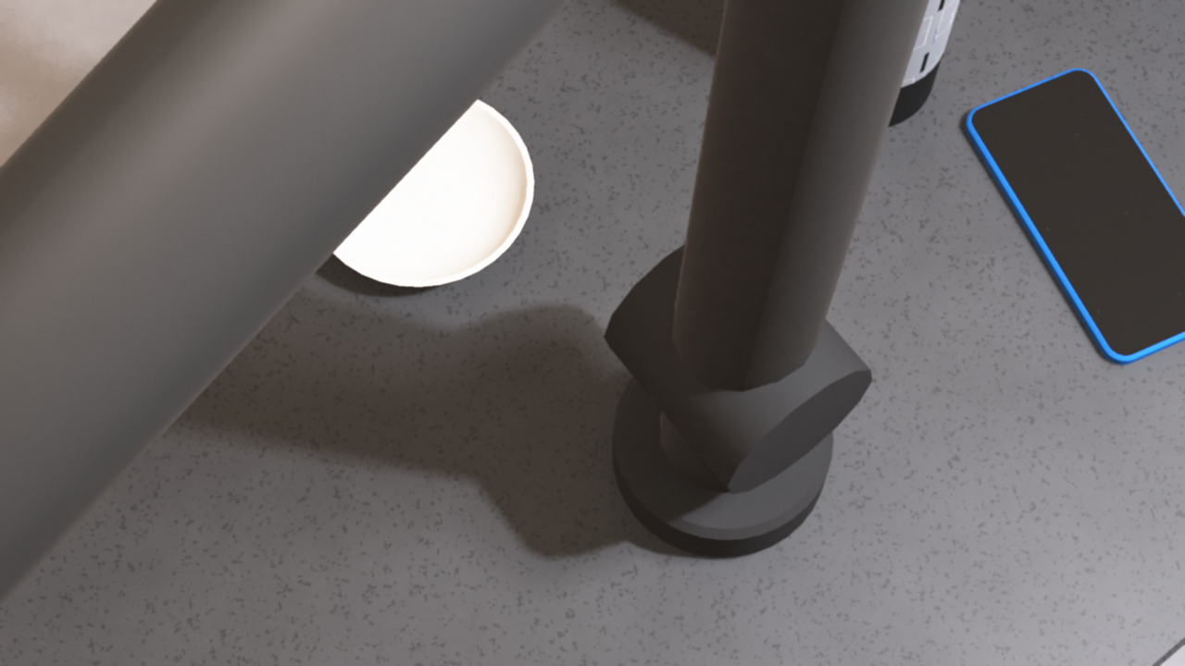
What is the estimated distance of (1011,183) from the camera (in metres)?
1.018

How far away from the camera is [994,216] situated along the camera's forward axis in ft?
3.342

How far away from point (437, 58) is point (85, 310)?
0.084 meters

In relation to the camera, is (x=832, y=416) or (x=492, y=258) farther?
(x=492, y=258)

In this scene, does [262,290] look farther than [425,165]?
No

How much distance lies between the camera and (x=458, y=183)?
1020 mm

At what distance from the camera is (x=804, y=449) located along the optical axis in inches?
34.04

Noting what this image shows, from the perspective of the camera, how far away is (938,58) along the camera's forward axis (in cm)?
100.6

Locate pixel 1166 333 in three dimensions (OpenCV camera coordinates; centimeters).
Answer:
(28.8, 0.0, 98.3)

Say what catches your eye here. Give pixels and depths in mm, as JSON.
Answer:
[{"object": "phone", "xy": [1091, 209], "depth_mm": 1012}]

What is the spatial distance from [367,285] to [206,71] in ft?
2.042

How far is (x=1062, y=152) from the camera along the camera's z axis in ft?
3.365

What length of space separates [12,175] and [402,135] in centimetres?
7.8

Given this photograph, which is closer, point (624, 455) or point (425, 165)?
point (624, 455)

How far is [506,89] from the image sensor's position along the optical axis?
1.049 m

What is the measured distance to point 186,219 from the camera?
0.380 meters

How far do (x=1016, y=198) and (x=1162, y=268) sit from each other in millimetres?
81

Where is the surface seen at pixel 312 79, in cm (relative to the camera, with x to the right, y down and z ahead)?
(-5.4, -4.9, 37.9)
